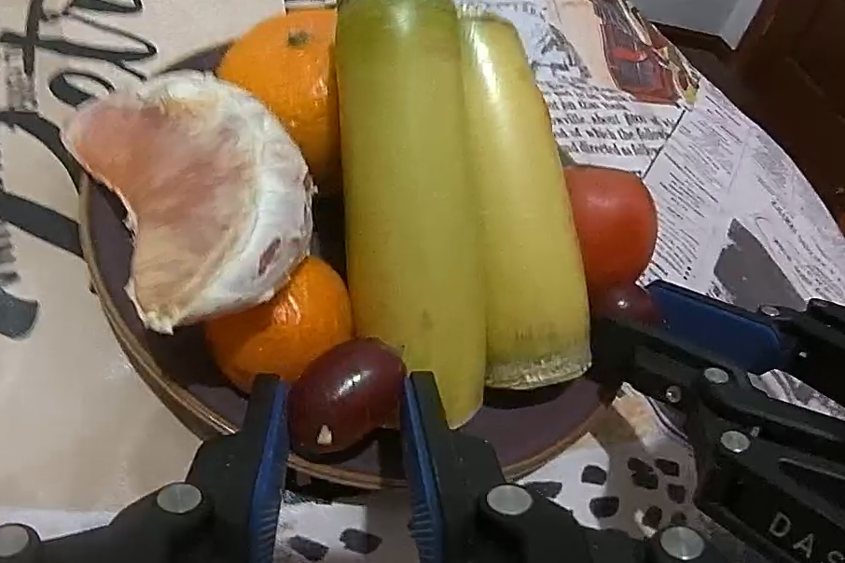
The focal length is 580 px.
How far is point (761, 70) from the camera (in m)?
1.64
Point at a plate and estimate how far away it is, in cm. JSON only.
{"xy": [349, 468], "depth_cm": 12.7}
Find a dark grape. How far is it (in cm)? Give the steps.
Position in the image: (343, 394)
Opposite edges: (327, 350), (361, 445)
Span in the image = sqrt((361 - 327)^2 + (445 - 350)^2) = 101 px
Real span: about 2.1 cm
Depth = focal length * real span / span in the image = 580 * 2.1 / 101 = 12.1 cm
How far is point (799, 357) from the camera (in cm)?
13.9
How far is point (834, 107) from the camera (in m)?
1.36
